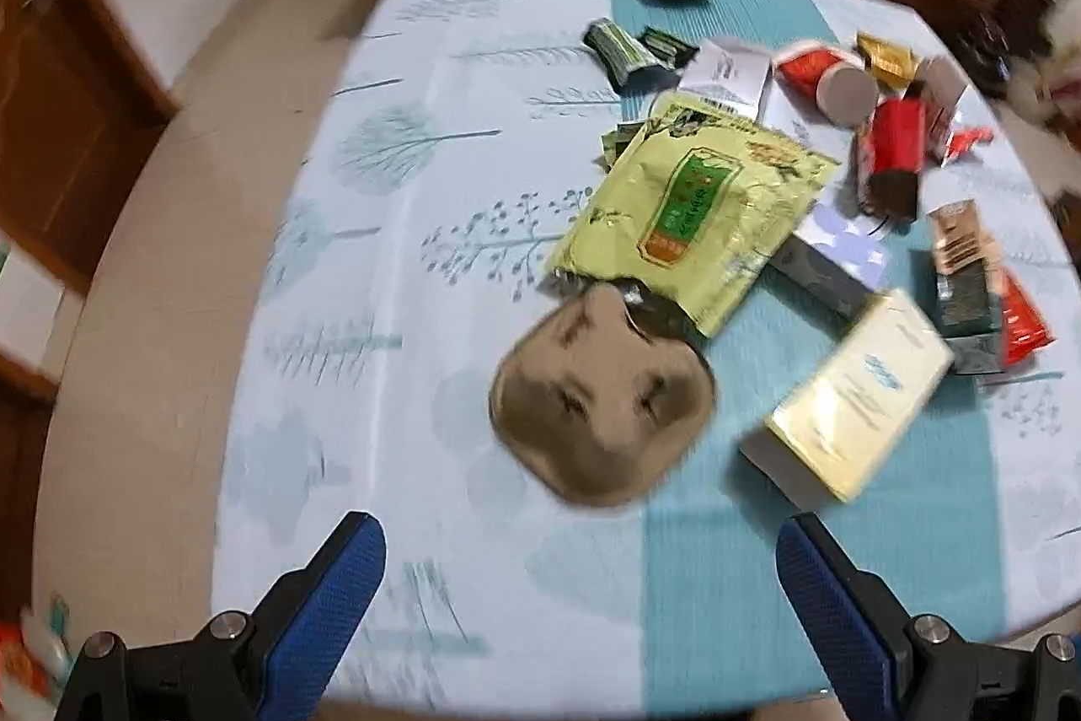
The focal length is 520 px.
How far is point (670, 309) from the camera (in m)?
0.247
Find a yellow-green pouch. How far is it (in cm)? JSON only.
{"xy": [697, 212], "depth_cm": 25.7}
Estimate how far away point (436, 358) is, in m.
0.276
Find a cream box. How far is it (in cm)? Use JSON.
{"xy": [854, 414], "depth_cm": 21.6}
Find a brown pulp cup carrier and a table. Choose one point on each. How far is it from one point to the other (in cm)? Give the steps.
Brown pulp cup carrier: pixel (601, 401), depth ≈ 22.1 cm
Table: pixel (343, 397), depth ≈ 26.9 cm
Gap across the image ≈ 14.0 cm
Depth gap = 26.9 - 22.1 = 4.8 cm
Straight-line distance = sqrt(gap across the image^2 + depth gap^2) = sqrt(14.0^2 + 4.8^2) = 14.8 cm
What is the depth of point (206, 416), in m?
0.959
